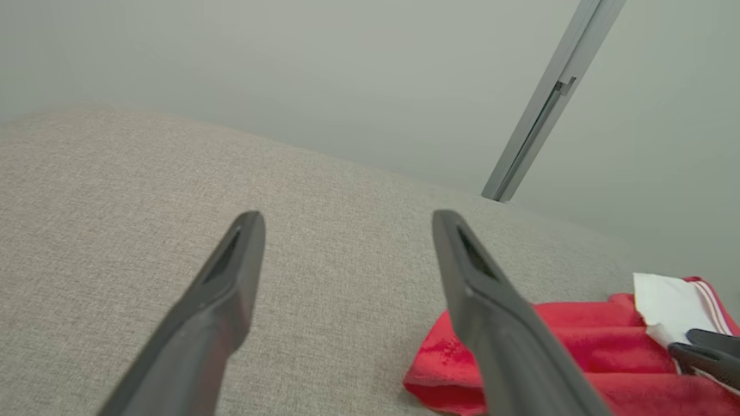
Measured from the camera, point (133, 22) sits behind point (69, 278) by 0.419 meters.
The distance from the camera to point (141, 310) is 0.238 meters.
Ranking point (653, 18) and point (67, 360) by depth, the farther comes out as point (653, 18).
Out of point (533, 266) and point (47, 82), the one further from the camera is point (47, 82).
